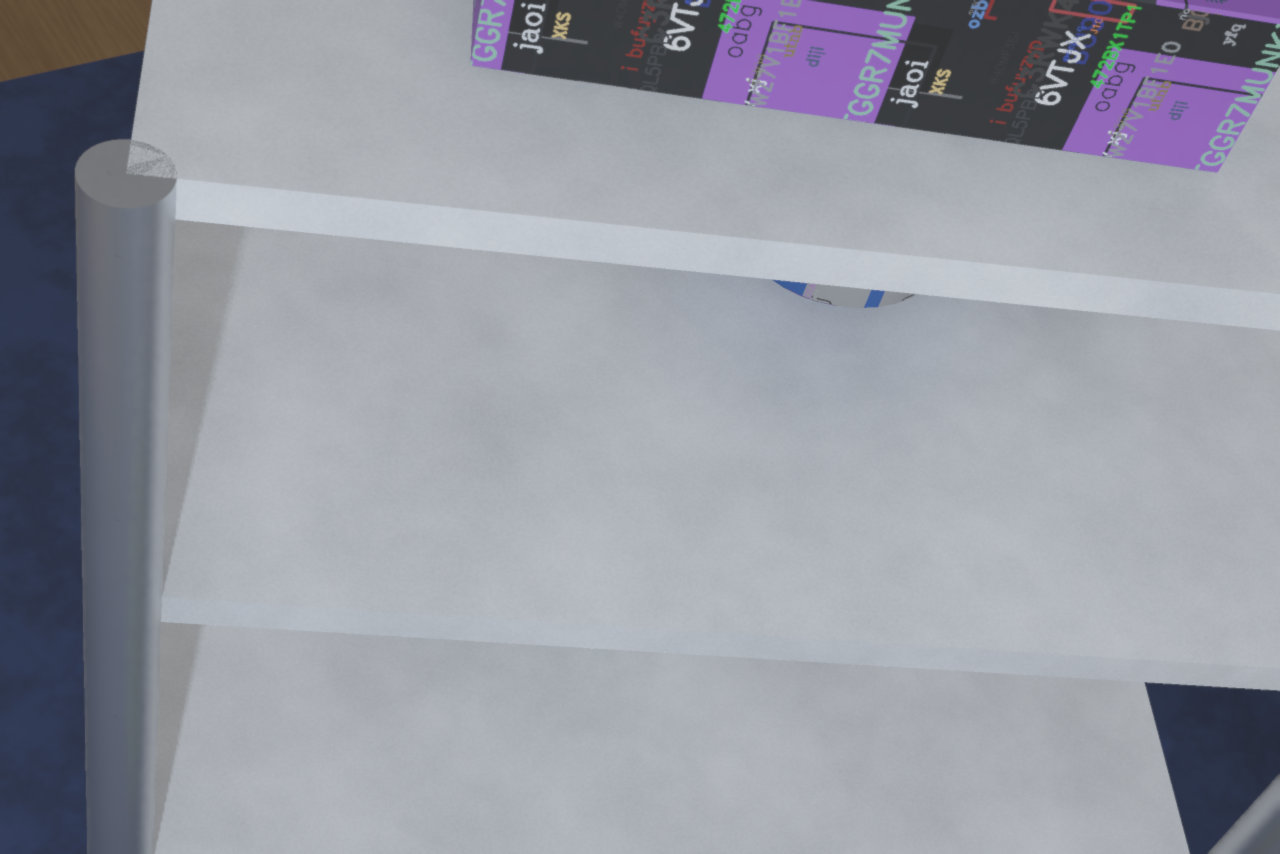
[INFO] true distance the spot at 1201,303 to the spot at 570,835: 12.0 inches.
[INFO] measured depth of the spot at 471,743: 26.1 inches.
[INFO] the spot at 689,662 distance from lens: 27.6 inches.
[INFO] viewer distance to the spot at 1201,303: 17.3 inches.
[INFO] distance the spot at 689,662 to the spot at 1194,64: 13.0 inches.
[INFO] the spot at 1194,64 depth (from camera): 17.1 inches.
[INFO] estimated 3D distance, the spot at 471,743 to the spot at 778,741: 4.3 inches.
